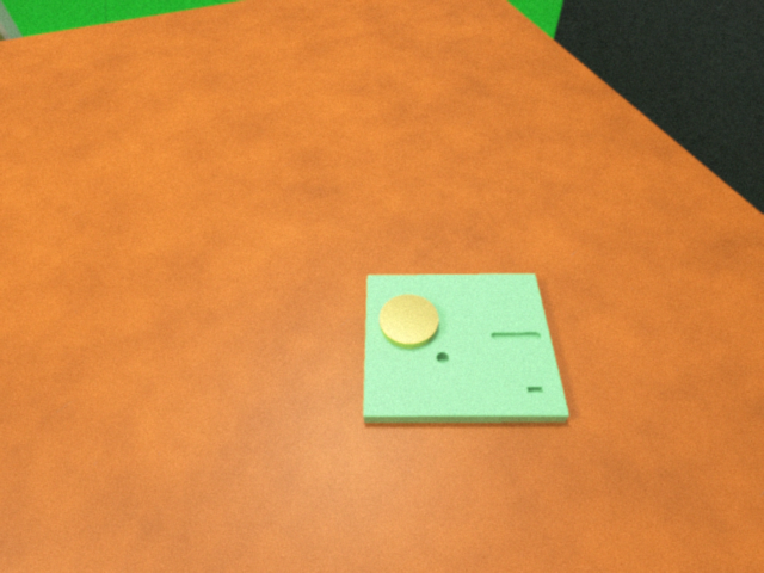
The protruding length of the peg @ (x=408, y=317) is 7 millimeters.
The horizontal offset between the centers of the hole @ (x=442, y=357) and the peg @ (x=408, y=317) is 35 millimeters.
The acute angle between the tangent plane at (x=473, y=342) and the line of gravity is 90 deg.
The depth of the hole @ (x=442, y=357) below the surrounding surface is 7 millimeters.
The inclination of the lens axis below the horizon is 53 deg.
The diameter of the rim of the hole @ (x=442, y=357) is 9 millimeters.
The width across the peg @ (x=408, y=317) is 40 millimeters.
